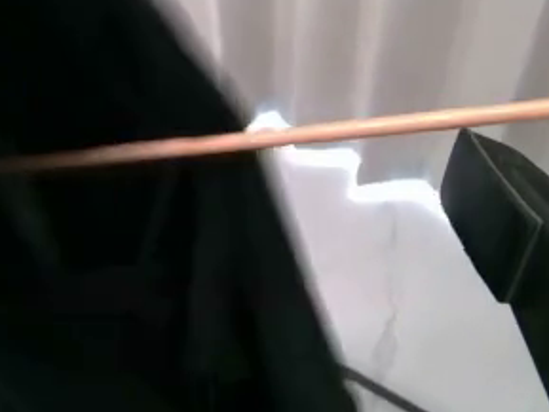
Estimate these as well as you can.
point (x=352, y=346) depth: 1.27 metres
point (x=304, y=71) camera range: 1.38 metres
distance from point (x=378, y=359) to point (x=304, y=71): 0.62 metres
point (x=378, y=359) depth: 1.26 metres
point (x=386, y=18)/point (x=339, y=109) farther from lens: point (x=339, y=109)
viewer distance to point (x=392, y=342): 1.28 metres
